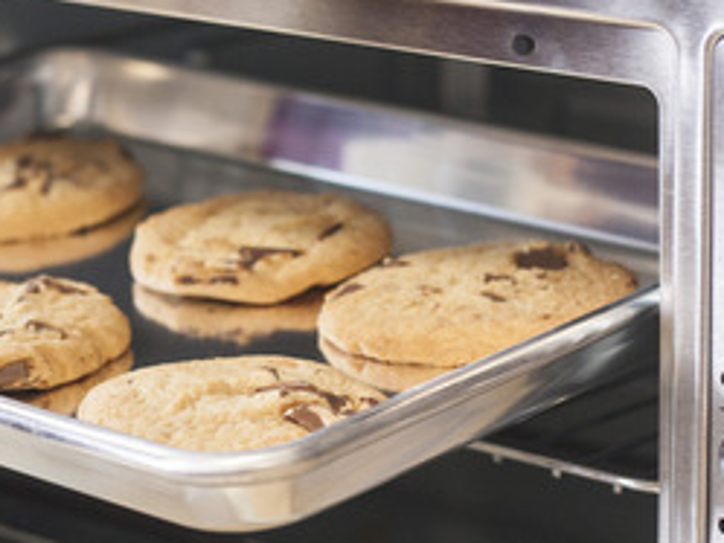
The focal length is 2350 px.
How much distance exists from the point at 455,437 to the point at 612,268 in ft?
0.57

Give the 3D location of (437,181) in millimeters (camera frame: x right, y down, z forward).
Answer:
(31, -37, 986)

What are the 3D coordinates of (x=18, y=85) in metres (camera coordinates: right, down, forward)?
(-0.16, -0.09, 1.09)

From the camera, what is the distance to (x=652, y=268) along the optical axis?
907mm

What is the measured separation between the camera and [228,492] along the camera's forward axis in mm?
633

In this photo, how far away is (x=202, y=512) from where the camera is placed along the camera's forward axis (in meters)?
0.64

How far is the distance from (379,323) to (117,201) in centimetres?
21

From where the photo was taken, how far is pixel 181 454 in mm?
641

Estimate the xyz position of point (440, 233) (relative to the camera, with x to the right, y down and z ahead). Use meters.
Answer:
(0.03, -0.02, 0.96)

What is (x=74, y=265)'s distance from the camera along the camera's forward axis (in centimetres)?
96

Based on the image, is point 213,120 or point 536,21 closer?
point 536,21

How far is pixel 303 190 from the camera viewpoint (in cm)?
102

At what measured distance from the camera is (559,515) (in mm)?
948

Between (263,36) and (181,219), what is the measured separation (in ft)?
0.54

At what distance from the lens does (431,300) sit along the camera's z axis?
825 mm

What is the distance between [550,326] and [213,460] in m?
0.20

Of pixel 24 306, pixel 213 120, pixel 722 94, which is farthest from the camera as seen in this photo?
pixel 213 120

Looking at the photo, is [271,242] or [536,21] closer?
[536,21]

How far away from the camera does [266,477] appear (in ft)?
2.06

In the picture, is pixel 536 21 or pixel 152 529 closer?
pixel 536 21

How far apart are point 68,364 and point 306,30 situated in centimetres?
14

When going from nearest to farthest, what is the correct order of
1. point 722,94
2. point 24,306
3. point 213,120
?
point 722,94 → point 24,306 → point 213,120

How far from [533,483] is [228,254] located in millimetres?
160
